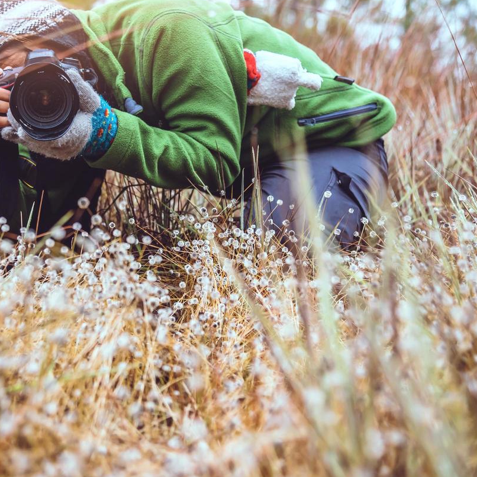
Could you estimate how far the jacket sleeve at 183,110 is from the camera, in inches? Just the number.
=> 49.1
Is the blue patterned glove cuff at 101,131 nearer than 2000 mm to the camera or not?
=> Yes.
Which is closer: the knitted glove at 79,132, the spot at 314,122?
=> knitted glove at 79,132
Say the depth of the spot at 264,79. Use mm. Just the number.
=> 1270
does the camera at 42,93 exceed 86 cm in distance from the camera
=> Yes.
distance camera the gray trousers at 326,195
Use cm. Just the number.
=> 125.4
